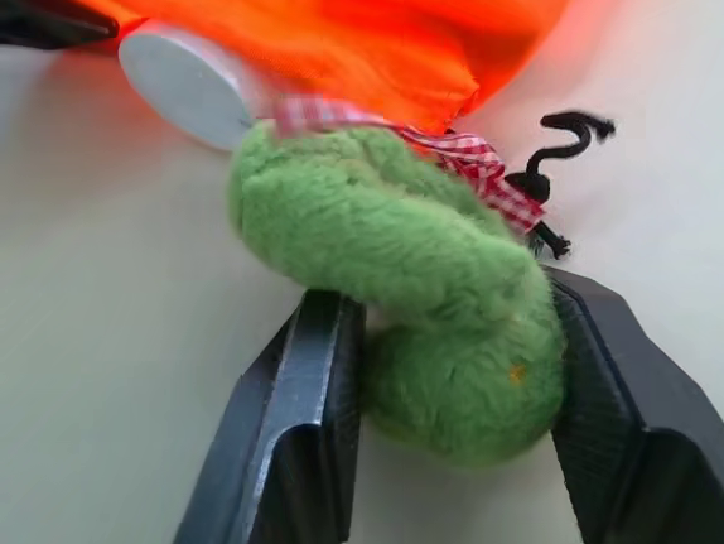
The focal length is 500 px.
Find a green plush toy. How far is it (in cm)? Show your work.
Location: (341, 208)
Edge pixels: (308, 136), (528, 446)
Size in the image = √((528 − 308)² + (446 − 136)²) = 380 px
Real size ≈ 5.6 cm
Distance = focal length × real size ÷ size in the image = 500 × 5.6 ÷ 380 = 7.4 cm
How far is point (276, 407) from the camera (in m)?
0.061
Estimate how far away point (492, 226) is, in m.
0.084
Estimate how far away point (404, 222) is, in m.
0.069
